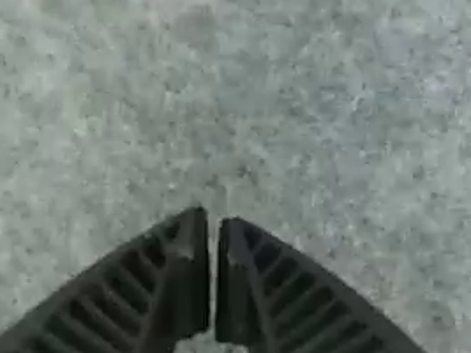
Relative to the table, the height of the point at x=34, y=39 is 0.000m.
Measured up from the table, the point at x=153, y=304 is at 0.029m.
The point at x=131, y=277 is 0.024m above the table.
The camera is 0.136m above the table.
